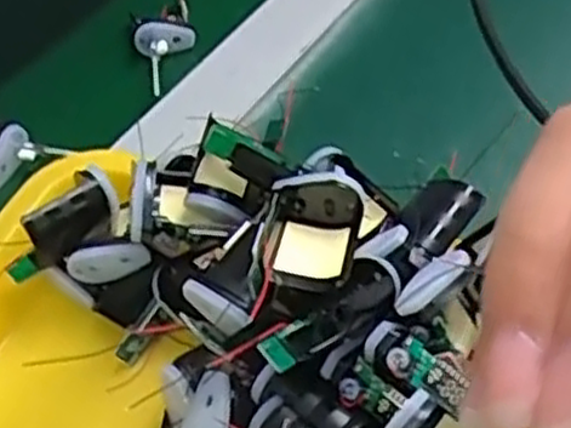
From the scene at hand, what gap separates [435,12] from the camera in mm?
538

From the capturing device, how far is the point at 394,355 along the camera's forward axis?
293mm

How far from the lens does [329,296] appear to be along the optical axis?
0.311m

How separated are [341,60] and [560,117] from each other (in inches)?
15.64

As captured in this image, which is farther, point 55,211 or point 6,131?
point 6,131

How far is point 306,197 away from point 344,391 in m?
0.075

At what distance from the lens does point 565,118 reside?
0.405ft

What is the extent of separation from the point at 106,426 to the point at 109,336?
0.042m

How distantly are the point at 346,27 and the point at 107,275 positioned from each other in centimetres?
23.3

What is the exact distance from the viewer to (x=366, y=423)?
29.7 centimetres

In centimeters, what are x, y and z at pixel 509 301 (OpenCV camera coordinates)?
(2.8, 1.1, 10.7)

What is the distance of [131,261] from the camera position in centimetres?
37.8

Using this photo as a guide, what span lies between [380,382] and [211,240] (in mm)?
95

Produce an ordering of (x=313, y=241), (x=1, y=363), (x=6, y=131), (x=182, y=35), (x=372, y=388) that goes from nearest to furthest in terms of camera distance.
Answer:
(x=372, y=388) → (x=313, y=241) → (x=1, y=363) → (x=6, y=131) → (x=182, y=35)

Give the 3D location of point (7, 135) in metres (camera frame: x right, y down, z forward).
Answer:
(-0.149, -0.042, 0.473)

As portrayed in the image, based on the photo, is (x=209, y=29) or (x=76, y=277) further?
(x=209, y=29)

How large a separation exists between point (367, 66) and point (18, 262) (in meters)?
0.240

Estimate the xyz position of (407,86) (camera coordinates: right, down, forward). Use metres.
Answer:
(0.072, -0.075, 0.512)

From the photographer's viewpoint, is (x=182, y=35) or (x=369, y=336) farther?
(x=182, y=35)

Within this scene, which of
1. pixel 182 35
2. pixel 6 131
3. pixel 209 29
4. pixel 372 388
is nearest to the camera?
pixel 372 388

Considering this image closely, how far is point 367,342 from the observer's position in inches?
11.78

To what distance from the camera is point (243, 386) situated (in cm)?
32.2

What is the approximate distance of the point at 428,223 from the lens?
1.111ft
